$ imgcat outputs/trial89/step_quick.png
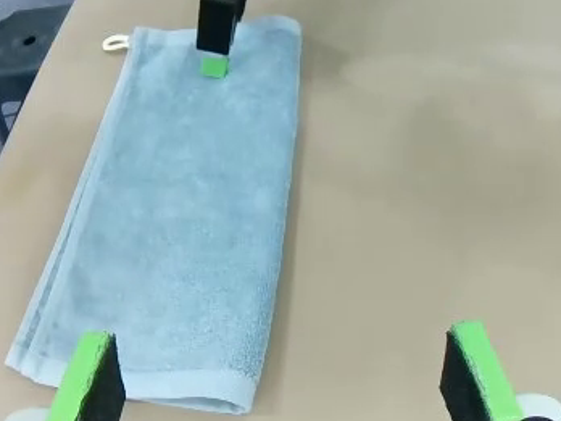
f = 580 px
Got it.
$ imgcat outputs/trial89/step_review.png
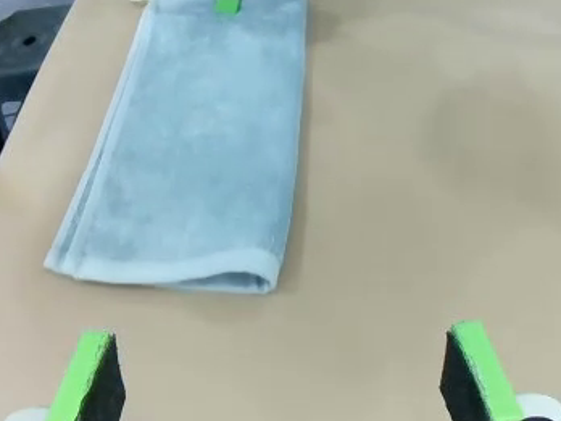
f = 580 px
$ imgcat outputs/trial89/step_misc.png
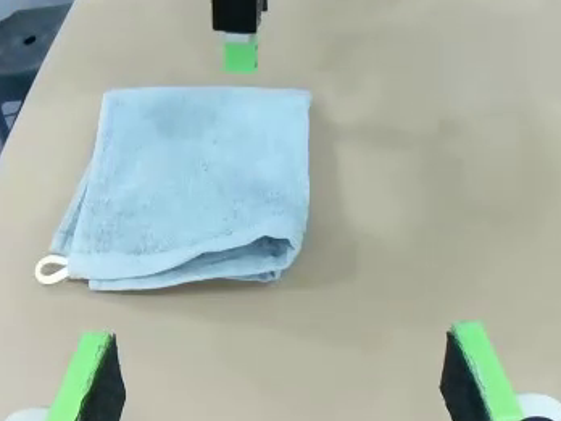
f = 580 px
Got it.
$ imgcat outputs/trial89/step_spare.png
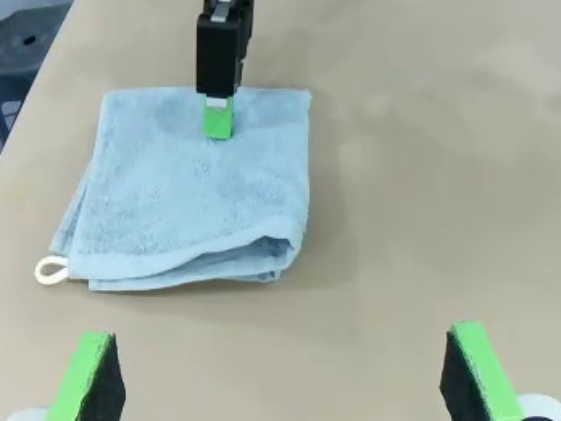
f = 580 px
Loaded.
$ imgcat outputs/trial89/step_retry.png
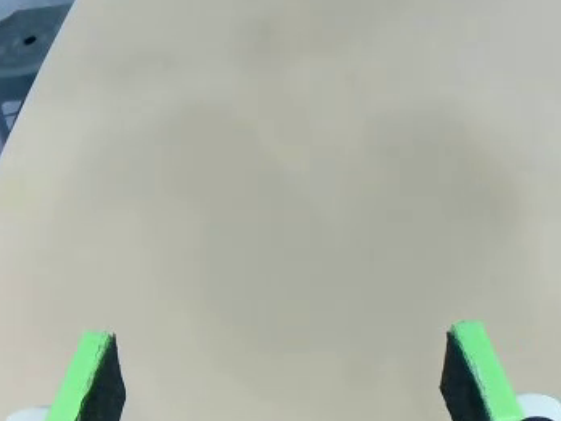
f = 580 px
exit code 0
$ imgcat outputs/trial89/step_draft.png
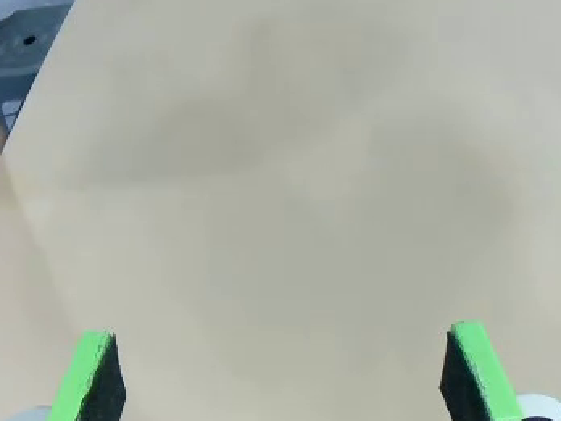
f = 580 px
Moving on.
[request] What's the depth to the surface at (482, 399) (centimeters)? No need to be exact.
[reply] 11
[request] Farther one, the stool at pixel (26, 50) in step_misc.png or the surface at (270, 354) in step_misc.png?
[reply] stool at pixel (26, 50) in step_misc.png
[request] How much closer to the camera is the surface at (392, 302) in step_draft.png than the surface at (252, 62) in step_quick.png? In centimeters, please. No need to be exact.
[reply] 14
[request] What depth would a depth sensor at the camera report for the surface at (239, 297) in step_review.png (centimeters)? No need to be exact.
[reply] 39
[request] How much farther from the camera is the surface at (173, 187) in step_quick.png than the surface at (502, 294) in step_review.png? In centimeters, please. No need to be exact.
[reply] 7
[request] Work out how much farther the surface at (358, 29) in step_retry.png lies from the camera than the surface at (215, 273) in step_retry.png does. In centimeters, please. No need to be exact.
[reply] 14
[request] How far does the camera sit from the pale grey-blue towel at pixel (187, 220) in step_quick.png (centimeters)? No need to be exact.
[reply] 43
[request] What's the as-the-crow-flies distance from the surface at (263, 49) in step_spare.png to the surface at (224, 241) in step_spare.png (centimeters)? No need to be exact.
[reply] 22
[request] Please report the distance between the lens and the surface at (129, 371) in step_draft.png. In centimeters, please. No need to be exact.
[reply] 37
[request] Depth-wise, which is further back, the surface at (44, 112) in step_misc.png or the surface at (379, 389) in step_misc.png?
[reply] surface at (44, 112) in step_misc.png
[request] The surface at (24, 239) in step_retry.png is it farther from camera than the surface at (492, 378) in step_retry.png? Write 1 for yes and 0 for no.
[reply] 1
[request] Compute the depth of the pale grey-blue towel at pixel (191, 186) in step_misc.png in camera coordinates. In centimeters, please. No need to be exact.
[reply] 45
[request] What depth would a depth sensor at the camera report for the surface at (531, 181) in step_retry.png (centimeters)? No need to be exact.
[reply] 43
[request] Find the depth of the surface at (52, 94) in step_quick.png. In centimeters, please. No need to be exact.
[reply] 53
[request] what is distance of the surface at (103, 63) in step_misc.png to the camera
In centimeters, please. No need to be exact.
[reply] 54
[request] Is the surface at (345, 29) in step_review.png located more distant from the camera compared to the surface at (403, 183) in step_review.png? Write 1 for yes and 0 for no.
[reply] 1
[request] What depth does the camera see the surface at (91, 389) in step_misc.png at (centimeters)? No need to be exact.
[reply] 11
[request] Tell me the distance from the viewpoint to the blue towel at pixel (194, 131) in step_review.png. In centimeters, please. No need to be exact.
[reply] 48
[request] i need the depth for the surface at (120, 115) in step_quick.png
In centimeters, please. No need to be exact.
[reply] 49
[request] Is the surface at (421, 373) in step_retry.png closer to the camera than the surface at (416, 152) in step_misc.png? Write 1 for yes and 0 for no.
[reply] 1
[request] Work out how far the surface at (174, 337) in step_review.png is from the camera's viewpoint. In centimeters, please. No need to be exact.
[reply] 38
